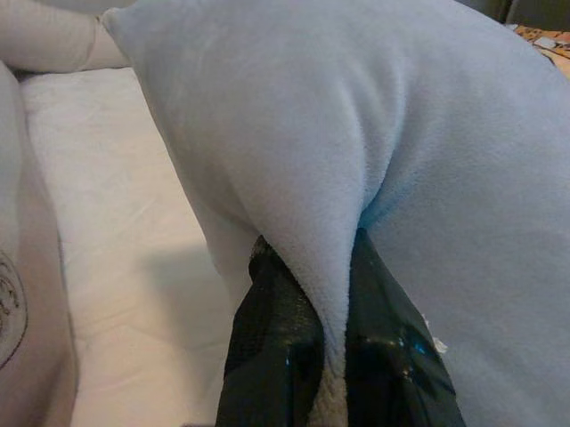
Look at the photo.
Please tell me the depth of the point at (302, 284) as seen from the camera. 2.6 inches
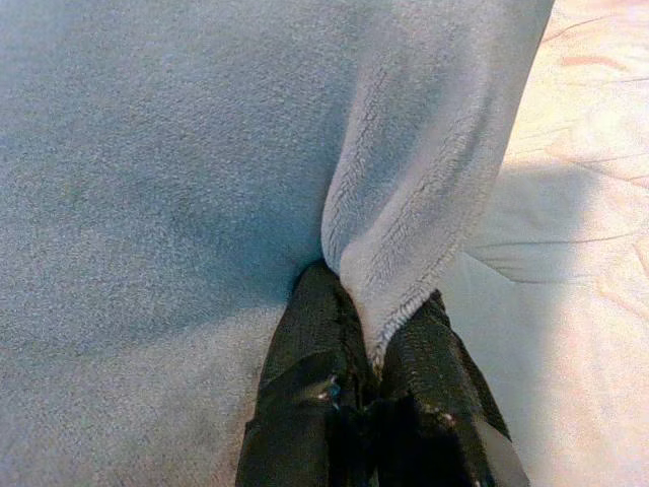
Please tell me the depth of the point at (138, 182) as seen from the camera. 3.2 inches
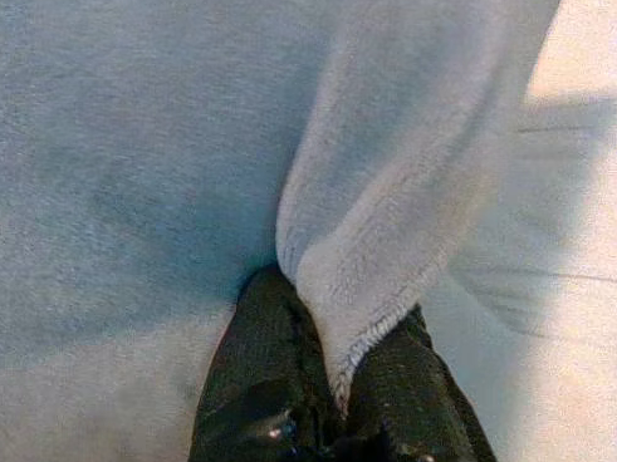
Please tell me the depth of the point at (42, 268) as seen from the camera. 3.1 inches
